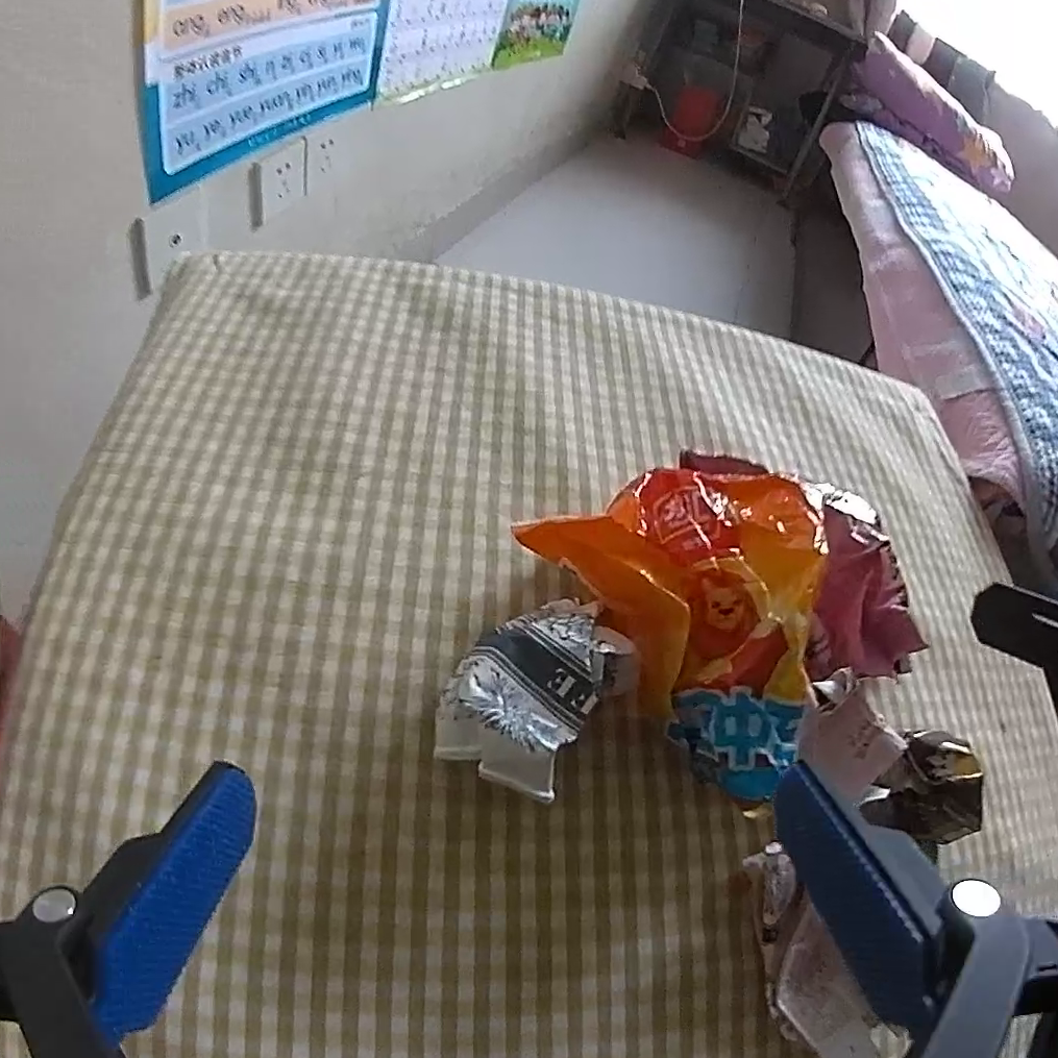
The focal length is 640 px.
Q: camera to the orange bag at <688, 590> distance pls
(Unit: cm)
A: 20 centimeters from the camera.
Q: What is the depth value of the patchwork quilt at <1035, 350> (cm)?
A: Looks like 50 centimeters.
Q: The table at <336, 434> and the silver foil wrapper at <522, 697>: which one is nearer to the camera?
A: Looks like the silver foil wrapper.
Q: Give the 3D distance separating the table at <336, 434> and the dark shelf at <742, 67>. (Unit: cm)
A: Straight line: 235 centimeters.
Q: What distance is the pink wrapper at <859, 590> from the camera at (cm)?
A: It's roughly 23 centimeters from the lens.
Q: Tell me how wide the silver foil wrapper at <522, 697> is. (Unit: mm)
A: Approximately 41 millimeters.
